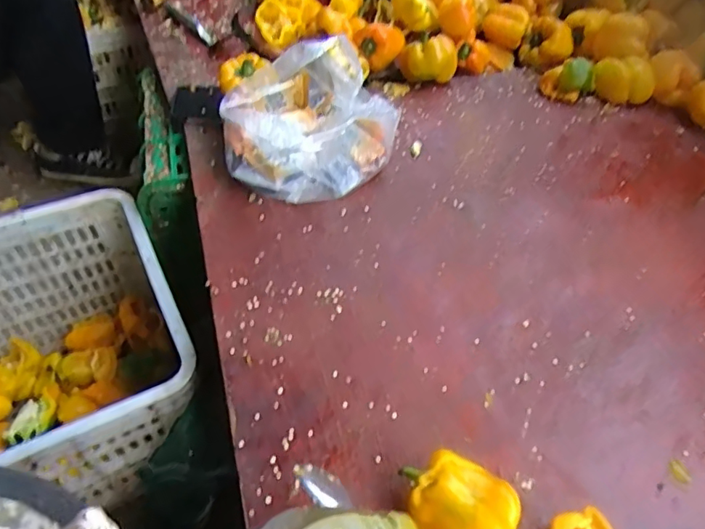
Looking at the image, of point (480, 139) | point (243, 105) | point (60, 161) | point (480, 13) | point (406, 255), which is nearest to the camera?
point (406, 255)

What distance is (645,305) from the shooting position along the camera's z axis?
1.885 feet

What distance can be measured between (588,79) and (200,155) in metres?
0.641

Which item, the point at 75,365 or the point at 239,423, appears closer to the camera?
the point at 239,423

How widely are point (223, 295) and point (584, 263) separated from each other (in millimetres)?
427

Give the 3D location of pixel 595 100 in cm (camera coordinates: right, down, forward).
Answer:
(41.4, -27.9, 86.5)

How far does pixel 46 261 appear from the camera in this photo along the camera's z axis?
30.93 inches

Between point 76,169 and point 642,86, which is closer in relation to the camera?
point 642,86

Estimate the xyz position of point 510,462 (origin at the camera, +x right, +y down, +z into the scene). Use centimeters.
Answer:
(13.9, 17.5, 45.0)

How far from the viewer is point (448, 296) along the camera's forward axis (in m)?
0.575

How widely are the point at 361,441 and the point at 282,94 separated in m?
0.528

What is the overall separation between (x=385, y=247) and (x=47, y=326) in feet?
2.031

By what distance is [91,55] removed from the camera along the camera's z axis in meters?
1.207

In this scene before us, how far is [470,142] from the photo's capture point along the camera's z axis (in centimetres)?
78.3

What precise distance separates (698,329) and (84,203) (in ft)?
2.650

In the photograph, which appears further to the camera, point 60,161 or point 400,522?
point 60,161

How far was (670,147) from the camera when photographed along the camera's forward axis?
777 millimetres

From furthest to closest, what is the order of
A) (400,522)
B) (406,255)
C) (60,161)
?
(60,161) > (406,255) > (400,522)

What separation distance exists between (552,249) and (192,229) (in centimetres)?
50.3

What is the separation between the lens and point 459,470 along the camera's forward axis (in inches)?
15.37

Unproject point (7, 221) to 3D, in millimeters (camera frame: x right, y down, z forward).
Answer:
(-470, -59, 704)

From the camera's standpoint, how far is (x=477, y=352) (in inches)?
20.60

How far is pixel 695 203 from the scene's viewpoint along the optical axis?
69.4 centimetres
